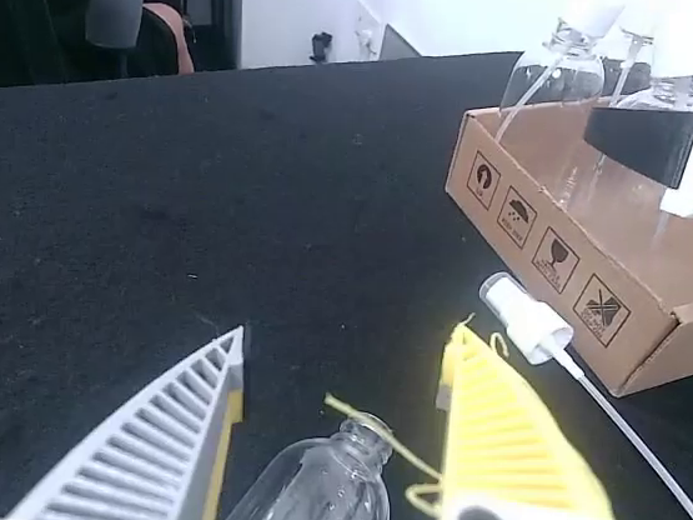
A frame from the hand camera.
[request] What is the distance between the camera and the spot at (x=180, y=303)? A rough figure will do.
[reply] I'd estimate 29 cm.
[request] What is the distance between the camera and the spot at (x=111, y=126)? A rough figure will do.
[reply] I'd estimate 43 cm.
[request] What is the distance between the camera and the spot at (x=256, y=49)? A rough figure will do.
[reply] I'd estimate 160 cm.
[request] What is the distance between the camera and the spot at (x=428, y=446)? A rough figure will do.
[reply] I'd estimate 25 cm.
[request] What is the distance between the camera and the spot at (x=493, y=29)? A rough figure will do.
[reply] I'd estimate 102 cm.
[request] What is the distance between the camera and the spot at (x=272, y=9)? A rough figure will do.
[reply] I'd estimate 155 cm.
